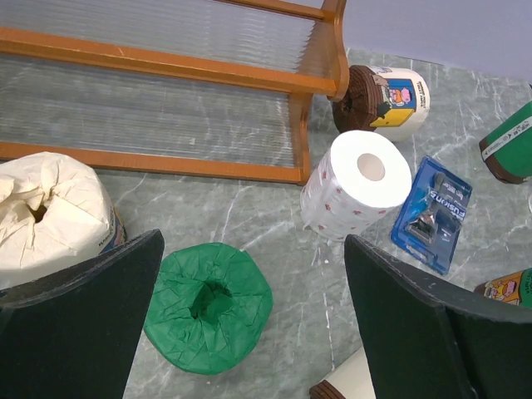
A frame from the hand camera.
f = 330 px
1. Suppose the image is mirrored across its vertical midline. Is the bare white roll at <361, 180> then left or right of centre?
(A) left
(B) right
A
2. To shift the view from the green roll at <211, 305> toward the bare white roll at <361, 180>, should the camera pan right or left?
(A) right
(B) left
A
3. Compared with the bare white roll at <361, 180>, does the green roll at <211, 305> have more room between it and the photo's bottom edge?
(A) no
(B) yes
A
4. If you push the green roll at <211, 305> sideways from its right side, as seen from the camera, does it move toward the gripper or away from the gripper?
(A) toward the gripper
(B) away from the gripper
B
